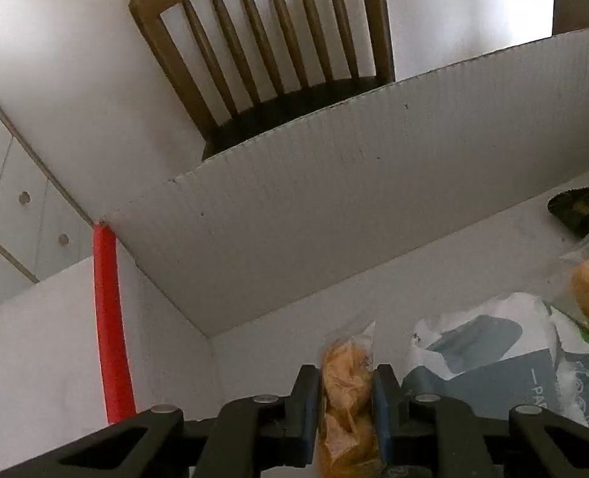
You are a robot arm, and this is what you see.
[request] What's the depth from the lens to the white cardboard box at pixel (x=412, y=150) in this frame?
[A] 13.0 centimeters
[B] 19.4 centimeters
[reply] [B]
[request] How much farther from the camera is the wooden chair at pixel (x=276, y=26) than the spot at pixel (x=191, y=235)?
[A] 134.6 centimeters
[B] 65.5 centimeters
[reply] [B]
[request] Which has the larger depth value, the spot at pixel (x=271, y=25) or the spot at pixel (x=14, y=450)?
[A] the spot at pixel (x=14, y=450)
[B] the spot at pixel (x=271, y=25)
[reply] [B]
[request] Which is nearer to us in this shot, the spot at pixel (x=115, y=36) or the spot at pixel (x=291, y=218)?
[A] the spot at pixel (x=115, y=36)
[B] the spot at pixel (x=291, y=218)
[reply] [B]
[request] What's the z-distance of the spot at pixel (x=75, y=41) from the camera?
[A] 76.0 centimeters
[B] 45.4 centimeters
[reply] [A]
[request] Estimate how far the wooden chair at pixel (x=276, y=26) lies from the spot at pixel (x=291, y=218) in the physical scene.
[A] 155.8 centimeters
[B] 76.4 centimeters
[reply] [B]
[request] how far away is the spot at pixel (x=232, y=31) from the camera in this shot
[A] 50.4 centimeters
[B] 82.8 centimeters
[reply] [B]
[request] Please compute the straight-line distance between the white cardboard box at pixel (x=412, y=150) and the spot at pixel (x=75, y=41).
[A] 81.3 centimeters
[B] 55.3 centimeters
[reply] [A]
